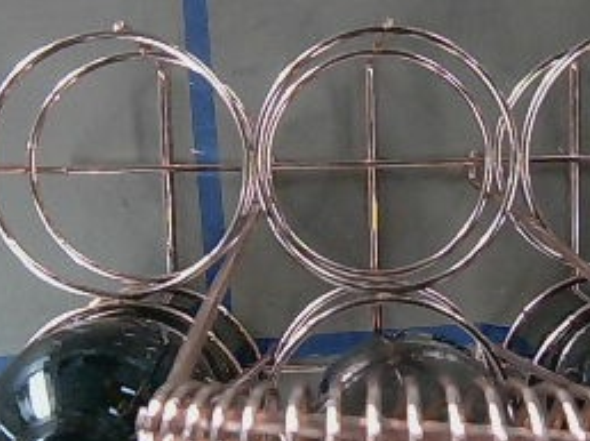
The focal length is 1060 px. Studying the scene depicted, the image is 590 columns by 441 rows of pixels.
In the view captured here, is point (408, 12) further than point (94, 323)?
Yes

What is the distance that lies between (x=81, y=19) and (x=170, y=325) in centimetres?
17.8

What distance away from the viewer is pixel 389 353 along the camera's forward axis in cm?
18.3

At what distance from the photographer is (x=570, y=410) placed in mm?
143

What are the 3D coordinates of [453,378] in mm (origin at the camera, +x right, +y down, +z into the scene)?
(25, 25, 165)

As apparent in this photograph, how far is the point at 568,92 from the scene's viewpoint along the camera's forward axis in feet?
1.478

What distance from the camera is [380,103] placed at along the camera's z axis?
45.7 centimetres

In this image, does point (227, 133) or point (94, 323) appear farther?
point (227, 133)

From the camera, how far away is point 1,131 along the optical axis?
46.5 cm

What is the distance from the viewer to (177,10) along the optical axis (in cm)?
45.9

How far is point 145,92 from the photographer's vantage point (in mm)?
462

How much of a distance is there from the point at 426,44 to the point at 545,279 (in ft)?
0.377

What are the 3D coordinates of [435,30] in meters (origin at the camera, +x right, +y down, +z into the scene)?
(0.060, -0.081, 0.454)

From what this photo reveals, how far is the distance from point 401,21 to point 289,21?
0.156 feet

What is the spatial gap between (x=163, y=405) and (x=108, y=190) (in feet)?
1.060

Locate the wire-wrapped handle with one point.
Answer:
(465, 439)

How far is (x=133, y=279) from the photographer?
41.2 cm
